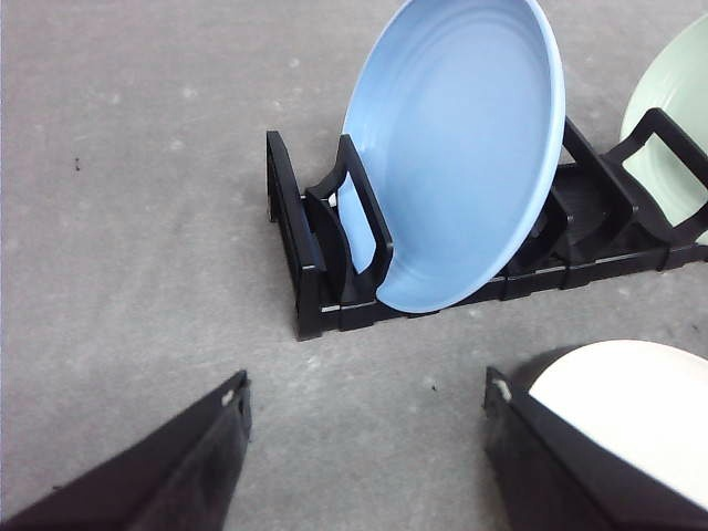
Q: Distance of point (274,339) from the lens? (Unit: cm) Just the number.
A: 33.6
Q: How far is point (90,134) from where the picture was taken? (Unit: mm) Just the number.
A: 430
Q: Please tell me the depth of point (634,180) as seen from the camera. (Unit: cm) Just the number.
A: 43.9
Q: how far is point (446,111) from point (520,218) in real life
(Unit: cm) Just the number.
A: 11.5
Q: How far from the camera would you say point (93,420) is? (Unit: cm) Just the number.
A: 28.9
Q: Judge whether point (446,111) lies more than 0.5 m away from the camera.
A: nope
